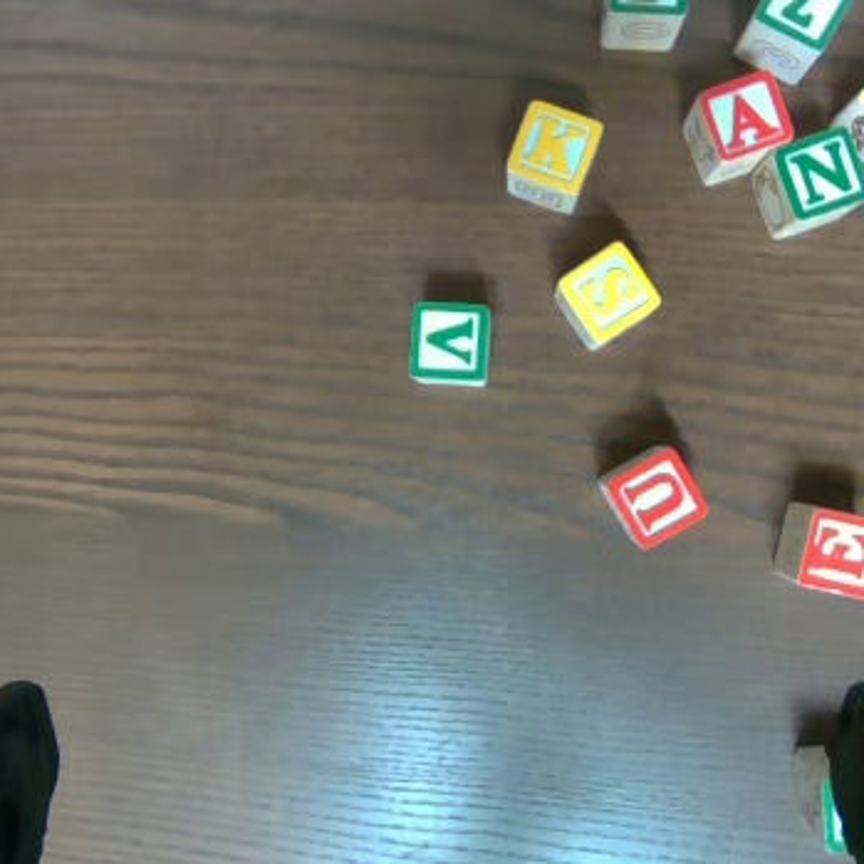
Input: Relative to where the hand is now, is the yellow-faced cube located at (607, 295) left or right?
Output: Right.
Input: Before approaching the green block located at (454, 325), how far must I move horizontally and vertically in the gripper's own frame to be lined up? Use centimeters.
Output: Right by 0.8cm, down by 2.5cm.
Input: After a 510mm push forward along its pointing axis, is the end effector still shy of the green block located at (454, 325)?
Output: No.
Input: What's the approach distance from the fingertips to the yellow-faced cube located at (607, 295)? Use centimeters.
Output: About 23.5cm.
